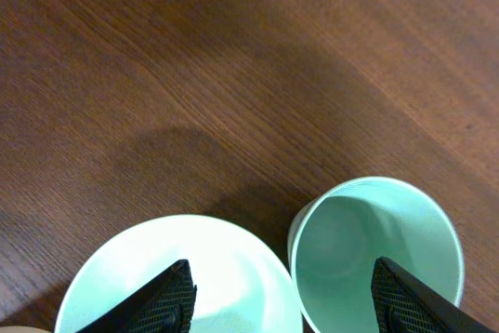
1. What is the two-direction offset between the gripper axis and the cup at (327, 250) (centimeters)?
right: 2.9 cm, then down: 7.2 cm
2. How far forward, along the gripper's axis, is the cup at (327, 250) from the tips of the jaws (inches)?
3.7 in
